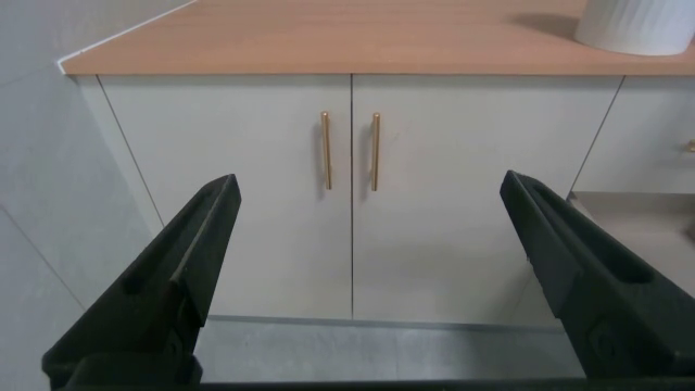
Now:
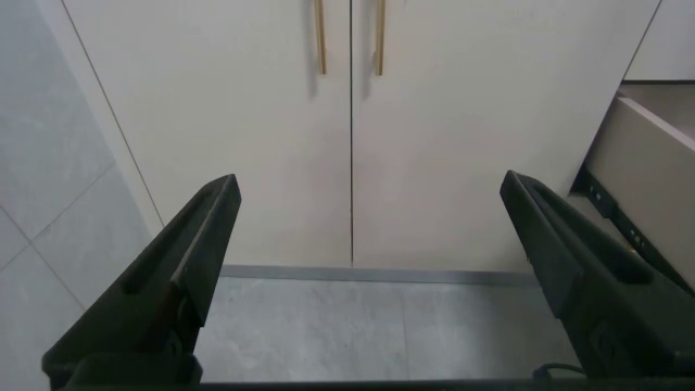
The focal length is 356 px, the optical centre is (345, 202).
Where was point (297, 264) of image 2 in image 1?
[304, 316]
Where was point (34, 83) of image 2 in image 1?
[98, 197]
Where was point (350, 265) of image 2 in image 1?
[350, 317]
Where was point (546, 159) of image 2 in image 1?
[515, 244]
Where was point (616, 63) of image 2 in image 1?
[567, 181]
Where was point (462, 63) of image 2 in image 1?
[442, 179]
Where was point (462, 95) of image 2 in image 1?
[443, 200]
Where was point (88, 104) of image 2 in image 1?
[134, 201]
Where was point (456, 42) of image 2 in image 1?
[437, 165]
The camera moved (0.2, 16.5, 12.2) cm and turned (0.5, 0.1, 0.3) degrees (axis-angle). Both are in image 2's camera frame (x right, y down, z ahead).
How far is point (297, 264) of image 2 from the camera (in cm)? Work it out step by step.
In image 1: (304, 316)
Lens distortion: small
Corrected for the turn = (304, 316) rotated by (-0.5, -0.1, -0.3) degrees = (304, 320)
Parallax in y = 320 - 264 = 56 px
Pixels from centre = 320 - 202 = 118 px
Depth = (focal length * move down - pixels from centre * move ahead) / parallax = (356 * 16.5 - 118 * 12.2) / 56 = (5874 - 1439.6) / 56 = 4434.4 / 56 = 79.2 cm
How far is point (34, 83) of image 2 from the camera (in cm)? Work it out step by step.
In image 1: (98, 197)
Lens distortion: small
Corrected for the turn = (98, 197) rotated by (-0.5, -0.1, -0.3) degrees = (97, 201)
Parallax in y = 201 - 83 = 118 px
Pixels from centre = 201 - 202 = -1 px
Depth = (focal length * move down - pixels from centre * move ahead) / parallax = (356 * 16.5 - (-1) * 12.2) / 118 = (5874 - (-12.2)) / 118 = 5886.2 / 118 = 49.9 cm
